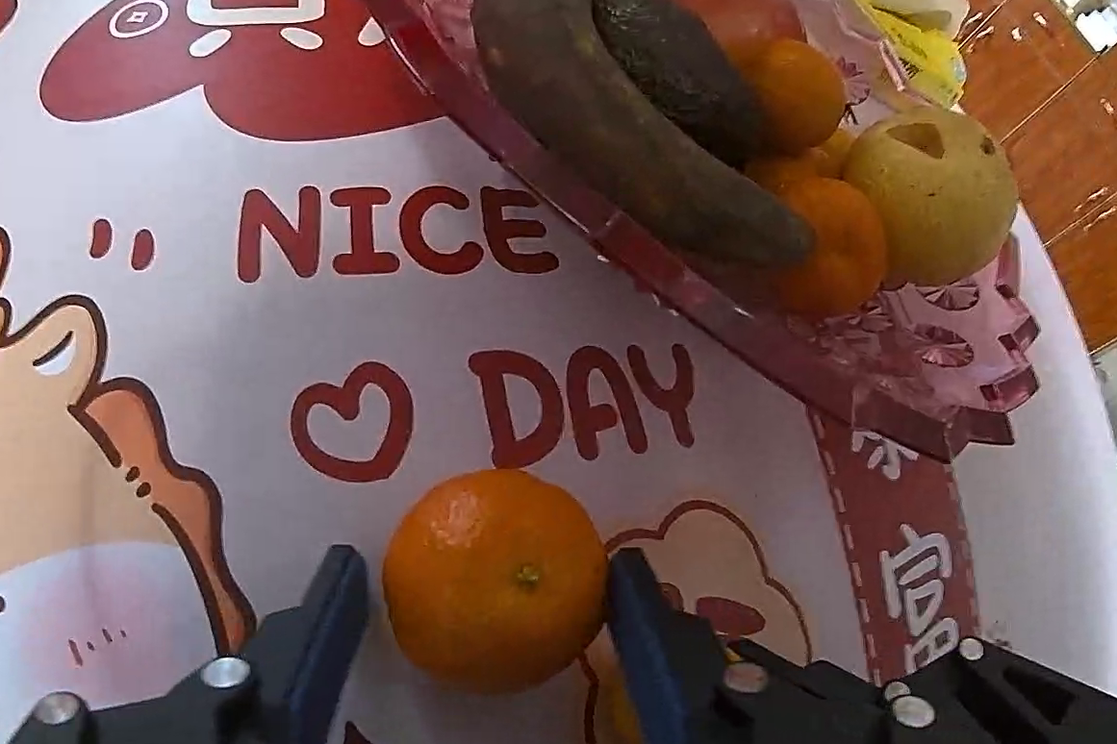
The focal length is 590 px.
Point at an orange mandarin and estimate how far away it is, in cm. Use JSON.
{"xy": [496, 580], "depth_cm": 10.1}
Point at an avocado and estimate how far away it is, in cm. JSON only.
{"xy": [673, 60], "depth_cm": 14.4}
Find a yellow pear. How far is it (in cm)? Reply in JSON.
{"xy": [928, 194], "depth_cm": 13.8}
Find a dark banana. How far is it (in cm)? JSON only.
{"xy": [626, 116], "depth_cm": 12.8}
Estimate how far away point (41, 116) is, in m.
0.143
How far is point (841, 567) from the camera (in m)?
0.166
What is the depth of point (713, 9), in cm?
16.9
